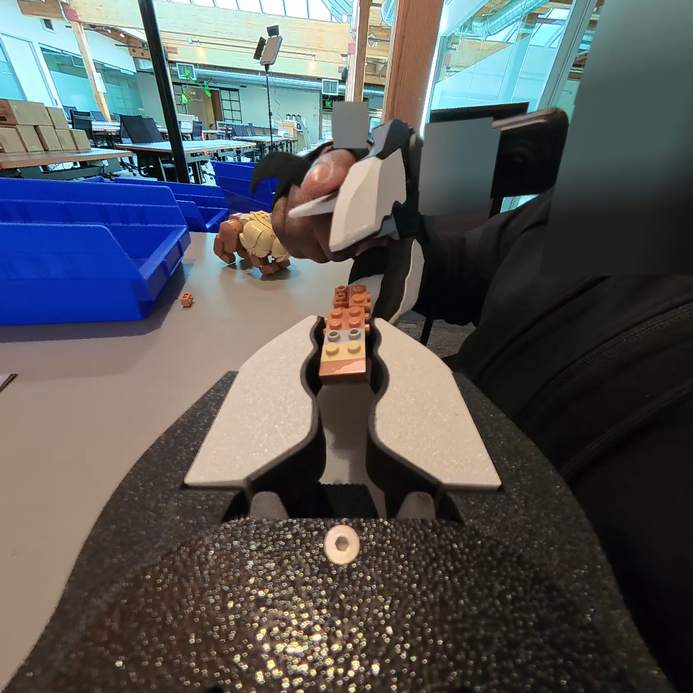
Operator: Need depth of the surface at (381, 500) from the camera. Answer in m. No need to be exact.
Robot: 0.18 metres.
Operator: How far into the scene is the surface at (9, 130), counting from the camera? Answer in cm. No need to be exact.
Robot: 185 centimetres.
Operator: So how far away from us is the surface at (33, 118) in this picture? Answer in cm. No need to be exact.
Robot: 198 centimetres.
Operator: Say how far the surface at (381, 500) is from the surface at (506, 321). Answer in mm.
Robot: 161 millimetres.
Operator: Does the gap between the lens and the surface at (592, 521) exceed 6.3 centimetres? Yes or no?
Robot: Yes.
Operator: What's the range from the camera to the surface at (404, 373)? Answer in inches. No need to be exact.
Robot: 4 inches.
